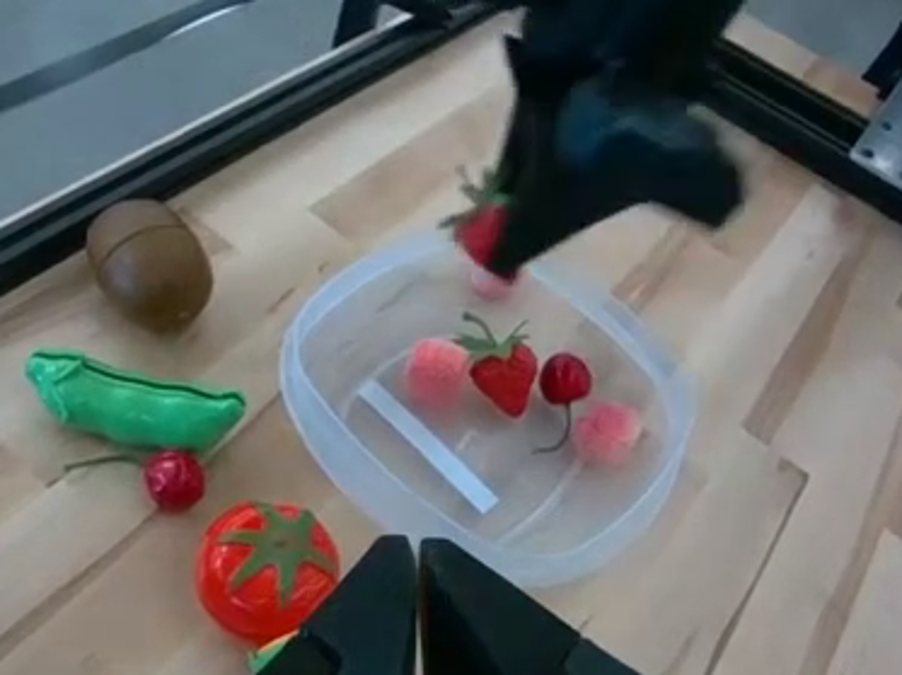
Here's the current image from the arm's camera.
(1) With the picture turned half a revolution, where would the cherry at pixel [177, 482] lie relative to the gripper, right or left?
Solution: Right
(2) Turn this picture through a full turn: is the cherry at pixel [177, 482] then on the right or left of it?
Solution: Left
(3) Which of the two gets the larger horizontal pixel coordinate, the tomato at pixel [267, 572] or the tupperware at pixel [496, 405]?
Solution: The tupperware
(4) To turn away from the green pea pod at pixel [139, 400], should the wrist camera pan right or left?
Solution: Right
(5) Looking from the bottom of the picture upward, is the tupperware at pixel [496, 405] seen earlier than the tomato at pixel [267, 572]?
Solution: No
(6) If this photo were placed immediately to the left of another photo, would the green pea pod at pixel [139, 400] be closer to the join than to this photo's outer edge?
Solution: No
